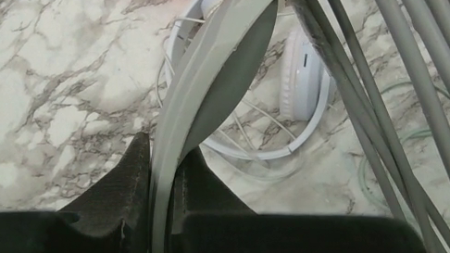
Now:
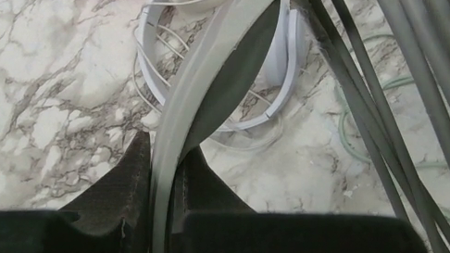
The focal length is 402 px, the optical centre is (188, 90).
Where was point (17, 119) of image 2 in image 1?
[34, 112]
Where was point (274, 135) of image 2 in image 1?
[293, 168]
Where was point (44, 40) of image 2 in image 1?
[70, 36]
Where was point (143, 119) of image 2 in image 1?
hidden
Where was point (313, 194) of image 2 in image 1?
hidden
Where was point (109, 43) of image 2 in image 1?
[135, 48]
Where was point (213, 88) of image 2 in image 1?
on the gripper
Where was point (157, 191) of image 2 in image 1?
on the gripper
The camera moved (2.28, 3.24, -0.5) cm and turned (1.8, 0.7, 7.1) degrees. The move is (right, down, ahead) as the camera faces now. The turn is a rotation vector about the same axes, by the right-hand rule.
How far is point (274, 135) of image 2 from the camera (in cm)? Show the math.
In image 1: (293, 168)
Lens distortion: small
Without the rotation = (293, 168) rotated by (-1.8, -0.7, -7.1) degrees = (298, 168)
Parallax in y = 168 - 135 = 33 px
Pixels from centre = 168 - 90 = 78 px
Depth = (focal length * move down - pixels from centre * move ahead) / parallax = (402 * 3.24 - 78 * (-0.5)) / 33 = (1302.48 - (-39)) / 33 = 1341.48 / 33 = 40.7 cm
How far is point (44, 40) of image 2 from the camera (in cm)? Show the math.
In image 1: (70, 36)
Lens distortion: small
Without the rotation = (70, 36) rotated by (-1.8, -0.7, -7.1) degrees = (60, 64)
Parallax in y = 64 - 40 = 24 px
Pixels from centre = 64 - 90 = -26 px
Depth = (focal length * move down - pixels from centre * move ahead) / parallax = (402 * 3.24 - (-26) * (-0.5)) / 24 = (1302.48 - 13) / 24 = 1289.48 / 24 = 53.7 cm
